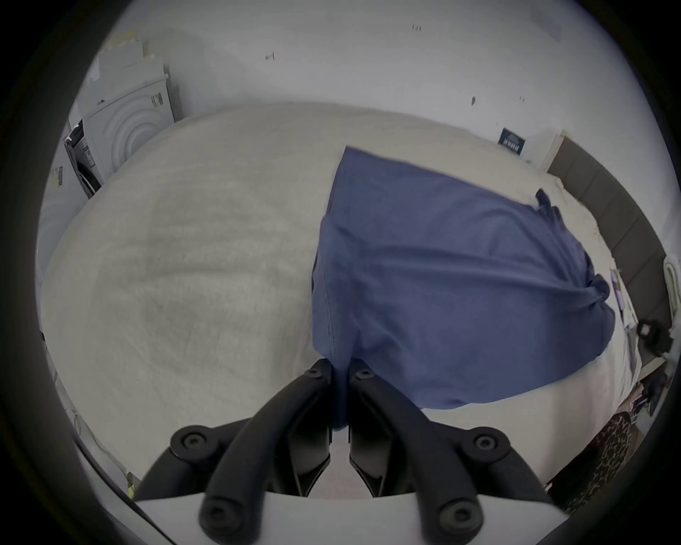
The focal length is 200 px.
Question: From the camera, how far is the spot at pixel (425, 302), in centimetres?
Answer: 17.0 cm from the camera.

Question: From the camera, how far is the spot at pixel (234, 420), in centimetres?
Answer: 10.4 cm from the camera.

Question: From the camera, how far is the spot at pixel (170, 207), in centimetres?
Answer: 21.5 cm from the camera.

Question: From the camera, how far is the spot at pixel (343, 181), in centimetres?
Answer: 24.9 cm from the camera.

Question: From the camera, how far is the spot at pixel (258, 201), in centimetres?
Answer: 22.3 cm from the camera.

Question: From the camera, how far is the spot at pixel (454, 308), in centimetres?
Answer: 16.9 cm from the camera.

